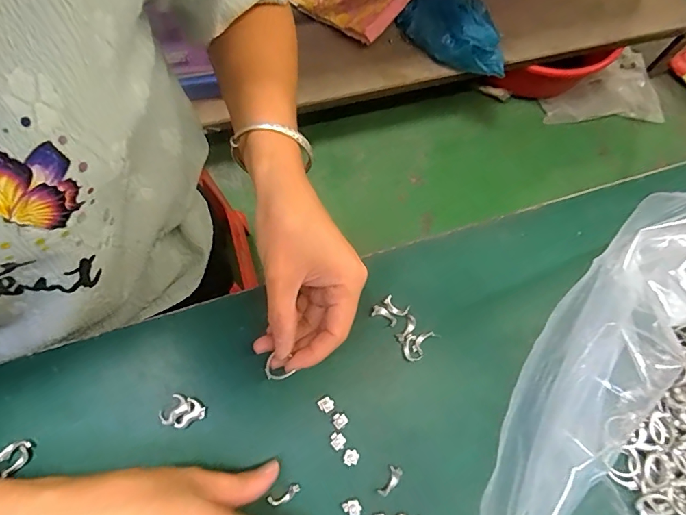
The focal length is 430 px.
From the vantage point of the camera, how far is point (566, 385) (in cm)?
22.3

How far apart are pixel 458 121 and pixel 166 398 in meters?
1.173

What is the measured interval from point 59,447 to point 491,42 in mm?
1061

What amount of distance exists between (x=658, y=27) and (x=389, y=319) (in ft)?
4.322

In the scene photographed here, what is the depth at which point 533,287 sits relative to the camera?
34.0cm

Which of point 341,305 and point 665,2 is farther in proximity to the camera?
point 665,2

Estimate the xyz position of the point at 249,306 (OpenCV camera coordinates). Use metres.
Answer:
(-0.068, 0.035, 0.311)

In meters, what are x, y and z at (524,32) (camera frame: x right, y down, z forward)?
(0.468, -0.583, 1.111)

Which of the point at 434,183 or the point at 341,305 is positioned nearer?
the point at 341,305

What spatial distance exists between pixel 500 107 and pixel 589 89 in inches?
10.93

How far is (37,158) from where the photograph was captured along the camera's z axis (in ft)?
0.574

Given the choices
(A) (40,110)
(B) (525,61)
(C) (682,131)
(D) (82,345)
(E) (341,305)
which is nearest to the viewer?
(A) (40,110)

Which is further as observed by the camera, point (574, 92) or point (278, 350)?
point (574, 92)

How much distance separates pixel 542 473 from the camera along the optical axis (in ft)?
0.743

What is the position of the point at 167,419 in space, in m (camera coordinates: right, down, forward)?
(-0.116, 0.106, 0.284)

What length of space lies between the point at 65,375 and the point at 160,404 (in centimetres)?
6.9

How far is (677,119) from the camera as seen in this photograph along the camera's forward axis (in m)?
1.260

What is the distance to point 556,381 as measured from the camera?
0.223 m

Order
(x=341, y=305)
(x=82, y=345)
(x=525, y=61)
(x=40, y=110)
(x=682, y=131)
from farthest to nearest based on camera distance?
1. (x=682, y=131)
2. (x=525, y=61)
3. (x=82, y=345)
4. (x=341, y=305)
5. (x=40, y=110)

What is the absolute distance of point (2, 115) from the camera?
16.0 centimetres

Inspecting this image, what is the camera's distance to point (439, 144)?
1249 millimetres

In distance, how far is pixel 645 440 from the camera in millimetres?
299

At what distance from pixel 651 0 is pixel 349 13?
2.715ft
